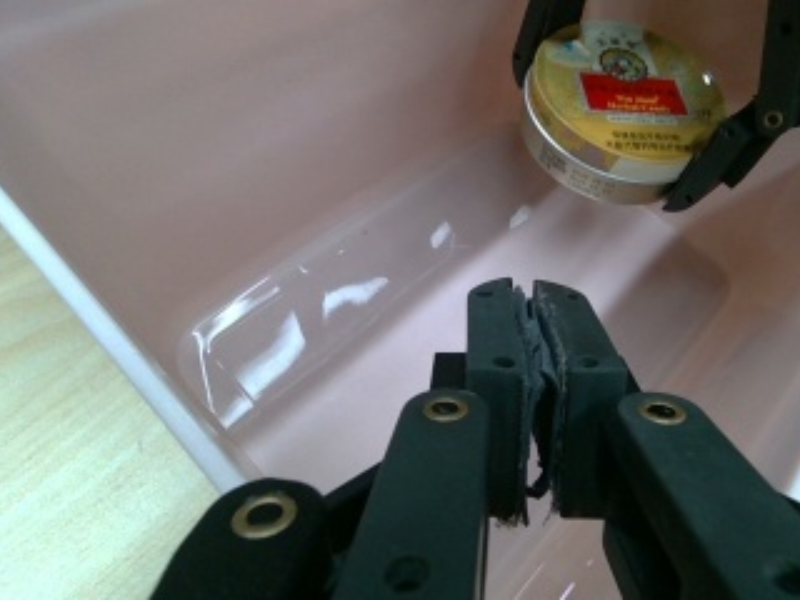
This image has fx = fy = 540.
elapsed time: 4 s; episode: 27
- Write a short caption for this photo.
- Robot grippers at a pale pink bin
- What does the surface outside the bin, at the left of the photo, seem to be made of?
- It seems to be made of light-coloured wood or a wood-look laminate.
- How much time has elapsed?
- 4 seconds
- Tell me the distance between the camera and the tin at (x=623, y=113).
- The depth at the tin at (x=623, y=113) is 180 millimeters.
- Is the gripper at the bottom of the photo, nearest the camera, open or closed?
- Closed, or very nearly
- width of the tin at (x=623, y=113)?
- In reality, the tin at (x=623, y=113) is 62 millimeters wide.
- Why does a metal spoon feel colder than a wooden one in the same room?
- Metal conducts heat away from your hand faster than wood does.
